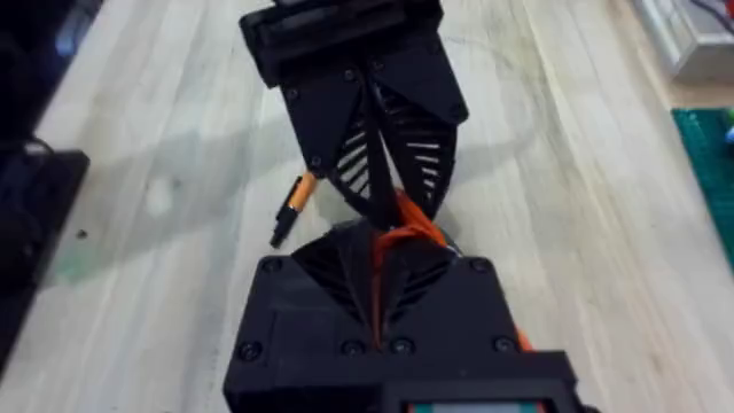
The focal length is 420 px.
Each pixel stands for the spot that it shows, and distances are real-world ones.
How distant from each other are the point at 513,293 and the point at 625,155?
0.160m

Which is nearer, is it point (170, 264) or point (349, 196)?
point (349, 196)

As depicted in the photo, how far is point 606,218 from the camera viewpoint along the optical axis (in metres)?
0.317

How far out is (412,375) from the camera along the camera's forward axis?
0.098 m

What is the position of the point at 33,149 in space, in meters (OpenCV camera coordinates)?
(-0.310, -0.046, 0.384)

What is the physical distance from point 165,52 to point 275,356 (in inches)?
17.75

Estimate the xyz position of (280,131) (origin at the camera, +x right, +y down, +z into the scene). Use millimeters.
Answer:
(-84, -64, 387)

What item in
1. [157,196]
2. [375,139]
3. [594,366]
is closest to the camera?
[375,139]

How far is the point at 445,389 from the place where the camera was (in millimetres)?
94

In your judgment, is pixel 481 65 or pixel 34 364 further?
pixel 481 65

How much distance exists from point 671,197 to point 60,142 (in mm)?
535

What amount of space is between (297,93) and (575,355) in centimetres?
23.3

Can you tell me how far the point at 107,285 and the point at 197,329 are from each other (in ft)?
0.283

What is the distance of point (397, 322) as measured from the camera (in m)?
0.122

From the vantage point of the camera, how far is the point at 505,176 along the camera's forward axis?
34.4 cm

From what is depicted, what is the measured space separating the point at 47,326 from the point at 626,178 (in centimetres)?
45.3

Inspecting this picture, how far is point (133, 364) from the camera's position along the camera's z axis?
0.937 ft

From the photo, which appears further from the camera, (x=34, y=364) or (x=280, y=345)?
(x=34, y=364)

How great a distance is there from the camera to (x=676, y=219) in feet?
1.024

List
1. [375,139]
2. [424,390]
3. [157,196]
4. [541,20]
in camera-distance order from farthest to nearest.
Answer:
[541,20]
[157,196]
[375,139]
[424,390]

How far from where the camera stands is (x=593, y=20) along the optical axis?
44.1 centimetres

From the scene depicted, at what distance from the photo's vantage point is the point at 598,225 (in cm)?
31.4

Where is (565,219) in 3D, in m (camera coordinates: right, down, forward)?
(0.147, 0.015, 0.319)
